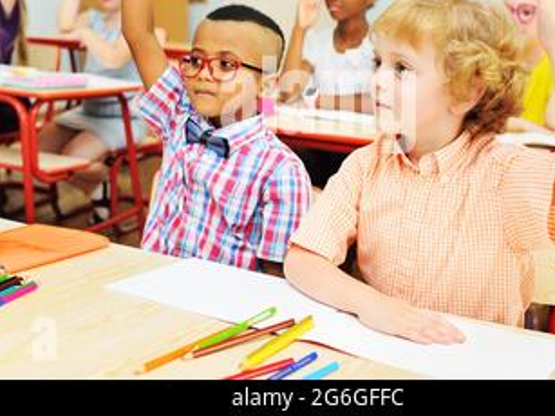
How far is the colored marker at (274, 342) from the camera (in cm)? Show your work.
Opposite edges: (239, 368), (314, 320)
Real size across the view ≈ 9.5 cm
Size in pixels = √((314 - 239)² + (368 - 320)²) = 89 px
Focal length ≈ 880 px
Distance = focal length · real size / size in pixels = 880 · 9.5 / 89 = 93.9 cm
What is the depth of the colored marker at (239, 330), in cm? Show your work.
Opposite edges: (192, 349), (276, 310)
Real size across the view ≈ 10.3 cm
Size in pixels = √((276 - 192)² + (349 - 310)²) = 93 px
Distance = focal length · real size / size in pixels = 880 · 10.3 / 93 = 97.5 cm
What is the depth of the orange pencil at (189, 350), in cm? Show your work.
Opposite edges: (137, 374), (240, 333)
Real size across the view ≈ 11.6 cm
Size in pixels = √((240 - 137)² + (374 - 333)²) = 111 px
Distance = focal length · real size / size in pixels = 880 · 11.6 / 111 = 92.0 cm
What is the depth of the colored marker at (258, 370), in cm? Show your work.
Opposite edges: (224, 379), (294, 360)
Real size across the view ≈ 7.3 cm
Size in pixels = √((294 - 224)² + (379 - 360)²) = 73 px
Distance = focal length · real size / size in pixels = 880 · 7.3 / 73 = 88.0 cm
